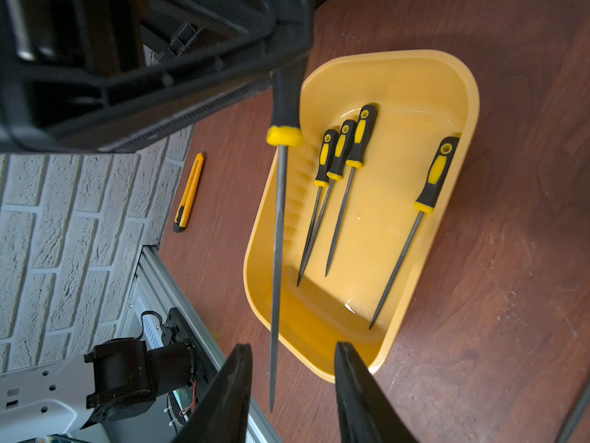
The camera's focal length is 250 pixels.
Query: Say the depth of the spot at 103,340.
Result: 63.9cm
Query: Say the depth of the spot at 550,402.
Result: 16.4cm
Query: Say the depth of the spot at 409,407.
Result: 21.5cm
Query: Say the depth of the spot at 542,186.
Result: 17.6cm
Query: Say the depth of the spot at 562,39.
Result: 17.6cm
Query: Say the depth of the spot at 262,213.
Result: 27.2cm
Query: Calculate the distance from the spot at 550,402 to the spot at 409,407.
Result: 9.4cm
